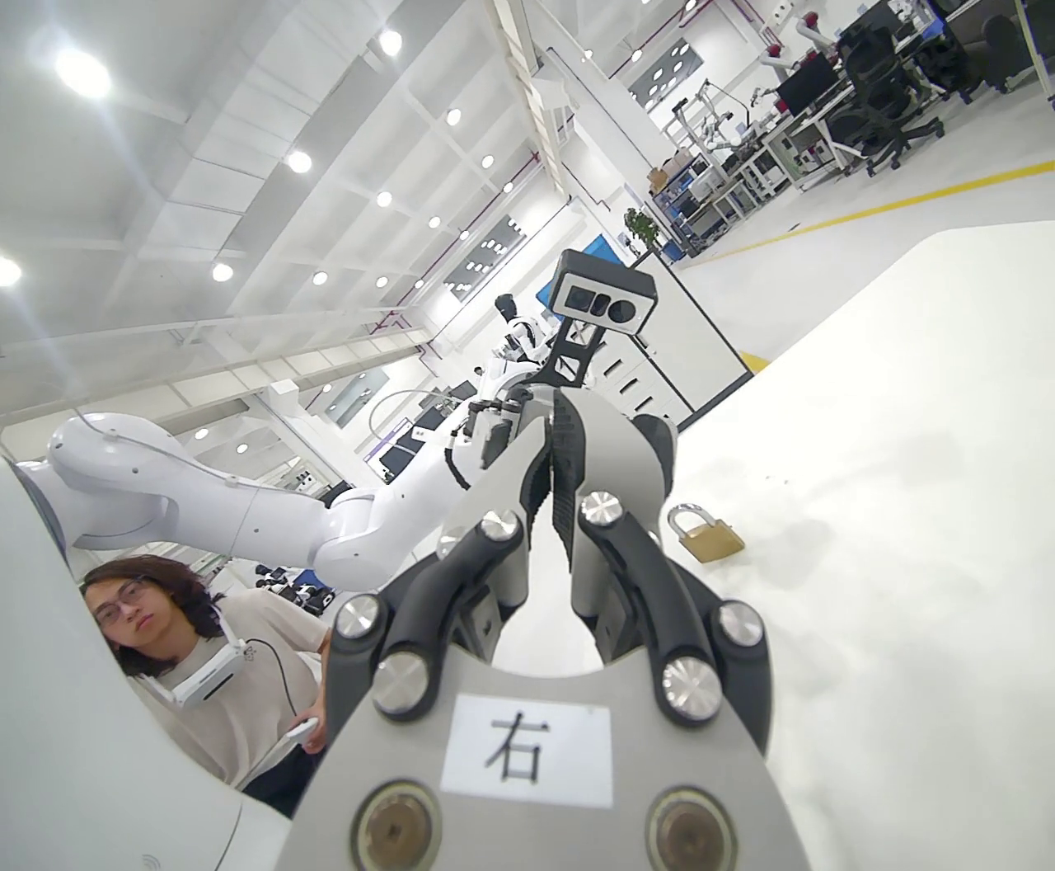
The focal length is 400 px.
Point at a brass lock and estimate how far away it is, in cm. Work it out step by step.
Pixel: (704, 533)
Edge pixels: (686, 549), (717, 519)
Span in pixels = sqrt((717 - 686)**2 + (549 - 519)**2) = 43 px
Actual span ~ 3.9 cm
Distance from the camera = focal length * actual span / span in pixels = 400 * 3.9 / 43 = 36.3 cm
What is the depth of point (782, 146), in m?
4.29
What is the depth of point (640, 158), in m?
4.75
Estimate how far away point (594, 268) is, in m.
0.24
